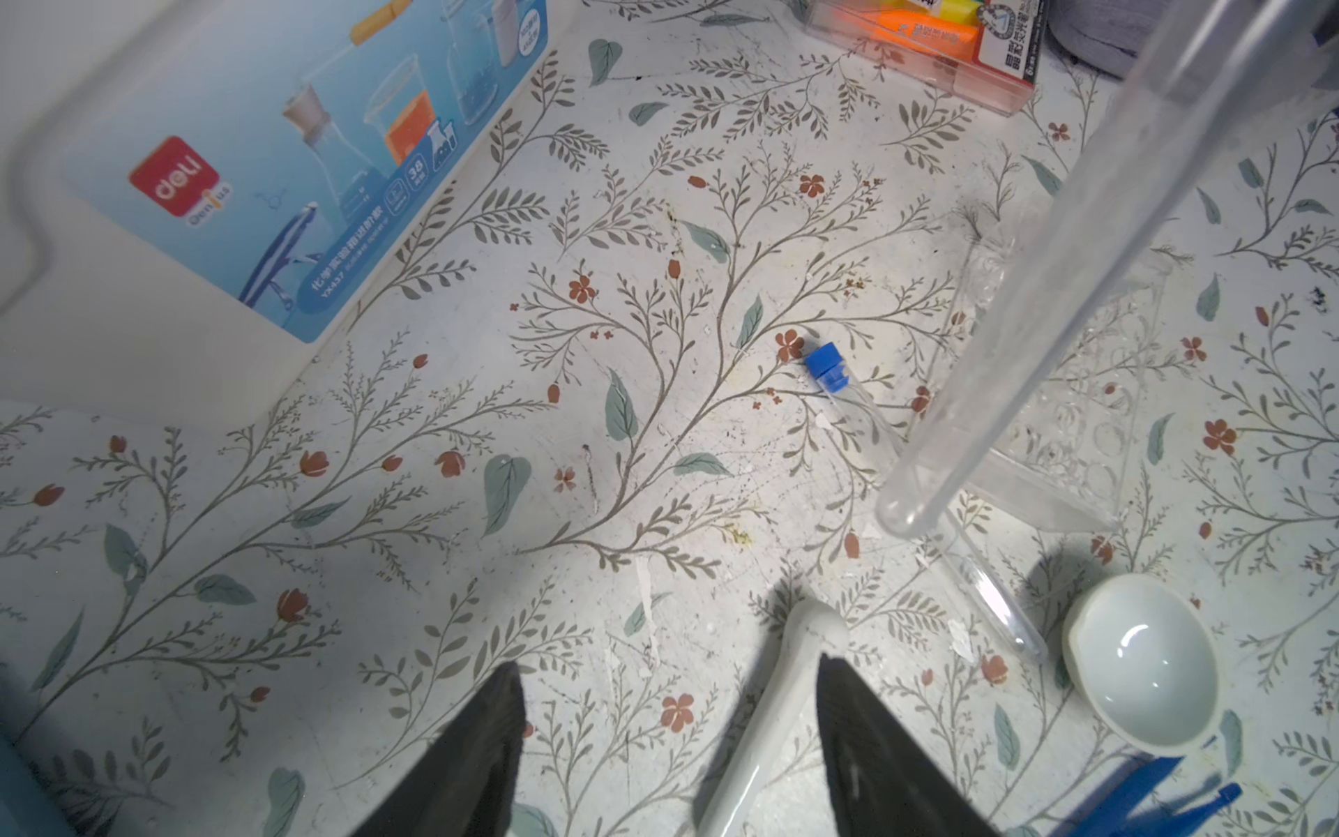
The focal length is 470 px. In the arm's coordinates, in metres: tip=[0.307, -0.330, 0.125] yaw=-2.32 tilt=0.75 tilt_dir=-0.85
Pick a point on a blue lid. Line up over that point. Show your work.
Blue lid: at (825, 361)
Where the gripper would land: (640, 623)
Error right in the picture ≈ 0.085 m
Error up in the picture ≈ 0.109 m
Picture right, in the arm's axes = (cos(yaw), sin(yaw)) = (cos(-2.32), sin(-2.32)) = (-0.681, -0.732)
Picture up, in the arm's axes = (-sin(yaw), cos(yaw)) = (0.732, -0.681)
Move = error right × picture right + error up × picture up = 0.085 × (-0.681, -0.732) + 0.109 × (0.732, -0.681) = (0.022, -0.136) m
New position = tip + move = (0.307, -0.330) + (0.022, -0.136) = (0.329, -0.466) m
Distance to move = √(0.022² + (-0.136)²) = 0.138 m
Lined up to begin with (within 0.02 m)? 0.138 ≥ 0.02, so no
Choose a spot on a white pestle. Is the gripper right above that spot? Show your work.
White pestle: at (816, 626)
Where the gripper would land: (640, 623)
Error right in the picture ≈ 0.069 m
Error up in the picture ≈ 0.001 m
Picture right, in the arm's axes = (cos(yaw), sin(yaw)) = (cos(-2.32), sin(-2.32)) = (-0.681, -0.732)
Picture up, in the arm's axes = (-sin(yaw), cos(yaw)) = (0.732, -0.681)
Move = error right × picture right + error up × picture up = 0.069 × (-0.681, -0.732) + 0.001 × (0.732, -0.681) = (-0.046, -0.051) m
New position = tip + move = (0.307, -0.330) + (-0.046, -0.051) = (0.261, -0.381) m
Distance to move = √((-0.046)² + (-0.051)²) = 0.069 m
Lined up (within 0.02 m)? 0.069 ≥ 0.02, so no
